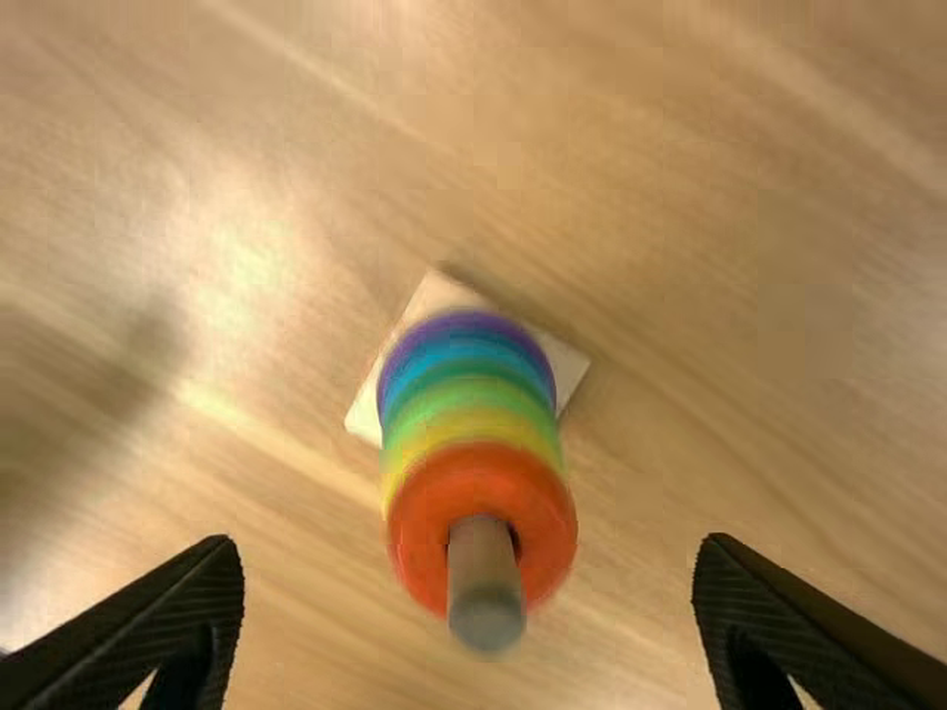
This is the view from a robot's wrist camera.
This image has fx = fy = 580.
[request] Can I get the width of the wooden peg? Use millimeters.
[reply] 13 mm
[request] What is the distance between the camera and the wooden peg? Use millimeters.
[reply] 110 mm
